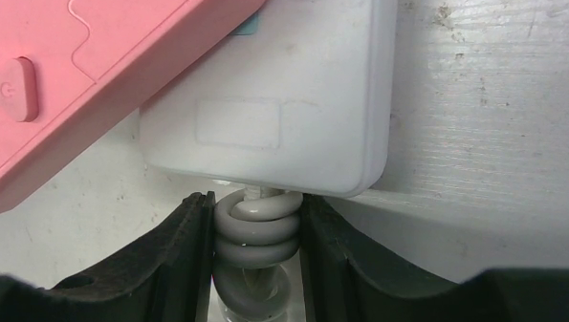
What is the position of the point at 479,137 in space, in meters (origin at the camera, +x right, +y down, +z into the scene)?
(0.055, -0.007, 0.120)

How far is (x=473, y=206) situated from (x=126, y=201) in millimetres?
164

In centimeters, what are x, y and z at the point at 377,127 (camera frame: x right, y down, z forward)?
(2.5, -0.9, 11.3)

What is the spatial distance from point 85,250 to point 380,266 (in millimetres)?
212

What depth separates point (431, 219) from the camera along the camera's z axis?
13.1cm

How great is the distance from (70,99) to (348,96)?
0.07 metres

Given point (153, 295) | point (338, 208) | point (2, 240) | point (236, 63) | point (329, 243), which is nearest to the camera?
point (153, 295)

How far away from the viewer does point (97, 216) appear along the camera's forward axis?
0.23m

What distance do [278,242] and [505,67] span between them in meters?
0.08

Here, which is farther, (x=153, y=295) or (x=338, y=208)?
(x=338, y=208)

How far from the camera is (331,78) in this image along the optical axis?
0.362 feet

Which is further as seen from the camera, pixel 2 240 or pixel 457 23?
pixel 2 240

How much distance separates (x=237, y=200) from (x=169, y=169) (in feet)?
0.08

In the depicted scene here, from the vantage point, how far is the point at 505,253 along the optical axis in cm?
12.2

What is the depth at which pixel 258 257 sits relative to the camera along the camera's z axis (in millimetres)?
128

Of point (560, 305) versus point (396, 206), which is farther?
point (396, 206)

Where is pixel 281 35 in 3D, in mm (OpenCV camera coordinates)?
(-1, -34, 113)

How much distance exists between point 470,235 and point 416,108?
4.1 centimetres

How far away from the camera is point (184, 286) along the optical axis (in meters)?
0.09

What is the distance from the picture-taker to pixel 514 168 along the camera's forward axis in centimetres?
11.7

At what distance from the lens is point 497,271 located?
3.6 cm

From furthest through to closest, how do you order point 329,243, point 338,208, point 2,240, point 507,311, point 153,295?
point 2,240 → point 338,208 → point 329,243 → point 153,295 → point 507,311

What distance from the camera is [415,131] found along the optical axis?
130 millimetres
